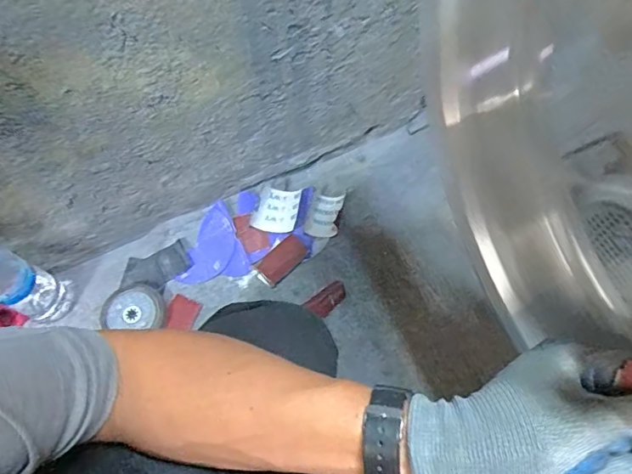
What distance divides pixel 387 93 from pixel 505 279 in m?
0.556

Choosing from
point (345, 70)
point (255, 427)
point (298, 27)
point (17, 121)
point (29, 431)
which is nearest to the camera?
point (29, 431)

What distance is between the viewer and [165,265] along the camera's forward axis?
34.67 inches

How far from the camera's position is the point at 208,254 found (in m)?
0.879

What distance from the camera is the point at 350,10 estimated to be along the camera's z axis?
0.683m

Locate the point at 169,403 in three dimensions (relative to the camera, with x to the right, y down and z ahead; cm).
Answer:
(-9.5, 10.8, 31.7)

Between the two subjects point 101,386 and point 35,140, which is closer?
point 101,386

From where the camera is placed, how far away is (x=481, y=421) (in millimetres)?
267

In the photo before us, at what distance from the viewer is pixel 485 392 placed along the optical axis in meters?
0.284

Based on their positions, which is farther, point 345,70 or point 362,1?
point 345,70

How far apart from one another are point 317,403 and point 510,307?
0.658 ft

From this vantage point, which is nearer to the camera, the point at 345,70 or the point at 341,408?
the point at 341,408

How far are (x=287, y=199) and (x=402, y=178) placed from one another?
0.228 meters

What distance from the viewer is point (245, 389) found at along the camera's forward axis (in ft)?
1.046

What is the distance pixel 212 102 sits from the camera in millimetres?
709

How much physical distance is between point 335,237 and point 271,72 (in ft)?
1.083

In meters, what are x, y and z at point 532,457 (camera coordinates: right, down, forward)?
(0.110, 0.112, 0.249)

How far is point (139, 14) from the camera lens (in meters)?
0.547

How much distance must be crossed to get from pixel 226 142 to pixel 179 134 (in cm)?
8.9

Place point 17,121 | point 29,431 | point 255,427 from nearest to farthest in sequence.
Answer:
1. point 29,431
2. point 255,427
3. point 17,121

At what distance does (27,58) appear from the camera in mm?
528

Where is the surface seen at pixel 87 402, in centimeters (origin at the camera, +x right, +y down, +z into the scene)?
(-14.3, 10.4, 30.7)

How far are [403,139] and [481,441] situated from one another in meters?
0.797
